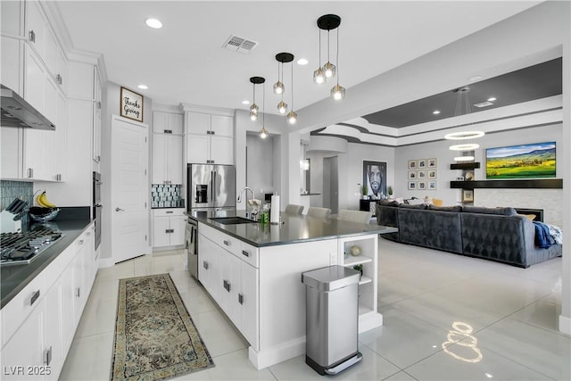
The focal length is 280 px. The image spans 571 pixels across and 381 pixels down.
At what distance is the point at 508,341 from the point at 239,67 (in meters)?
4.18

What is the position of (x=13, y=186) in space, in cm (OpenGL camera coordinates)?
(-253, 3, -261)

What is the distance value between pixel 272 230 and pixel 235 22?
216 cm

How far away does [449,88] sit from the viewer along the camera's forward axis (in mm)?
3510

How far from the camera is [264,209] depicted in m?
3.03

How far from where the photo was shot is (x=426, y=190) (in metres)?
9.96

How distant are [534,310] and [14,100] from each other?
4.58 metres

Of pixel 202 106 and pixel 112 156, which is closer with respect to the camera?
pixel 112 156

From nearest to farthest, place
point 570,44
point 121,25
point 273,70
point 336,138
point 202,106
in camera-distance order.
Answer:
point 570,44 < point 121,25 < point 273,70 < point 202,106 < point 336,138

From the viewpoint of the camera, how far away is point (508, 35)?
9.22ft

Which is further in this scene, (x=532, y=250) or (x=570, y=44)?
(x=532, y=250)

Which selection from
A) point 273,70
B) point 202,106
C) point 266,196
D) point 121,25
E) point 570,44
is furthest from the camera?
point 266,196

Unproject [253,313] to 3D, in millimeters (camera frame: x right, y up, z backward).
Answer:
(-225, -876, -1995)

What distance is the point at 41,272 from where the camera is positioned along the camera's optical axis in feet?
4.54

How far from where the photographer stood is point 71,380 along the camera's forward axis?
1.82m

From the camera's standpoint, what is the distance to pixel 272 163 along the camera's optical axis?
6957 millimetres

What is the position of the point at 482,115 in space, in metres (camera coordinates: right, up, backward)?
(5.01, 1.91, -7.14)

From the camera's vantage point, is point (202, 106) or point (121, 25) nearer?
point (121, 25)

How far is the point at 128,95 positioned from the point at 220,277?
3723 millimetres

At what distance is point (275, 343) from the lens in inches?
79.8

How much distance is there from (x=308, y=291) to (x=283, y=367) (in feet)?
1.81

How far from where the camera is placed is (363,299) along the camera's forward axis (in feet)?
8.56

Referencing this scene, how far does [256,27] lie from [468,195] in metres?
8.92
